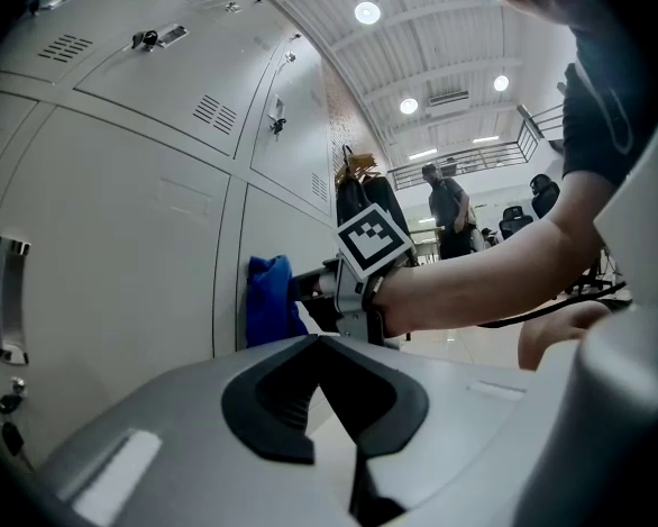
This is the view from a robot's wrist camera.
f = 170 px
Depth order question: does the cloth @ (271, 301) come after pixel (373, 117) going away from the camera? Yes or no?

No

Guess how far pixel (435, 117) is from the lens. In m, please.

Its depth is about 2.80 meters.

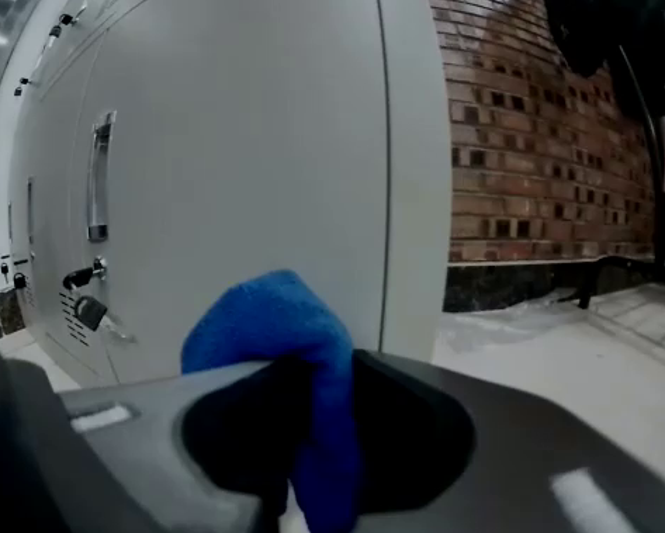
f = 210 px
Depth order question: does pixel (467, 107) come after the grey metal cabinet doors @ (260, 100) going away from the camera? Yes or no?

Yes

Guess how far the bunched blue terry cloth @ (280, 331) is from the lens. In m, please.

Its depth is about 0.09 meters.

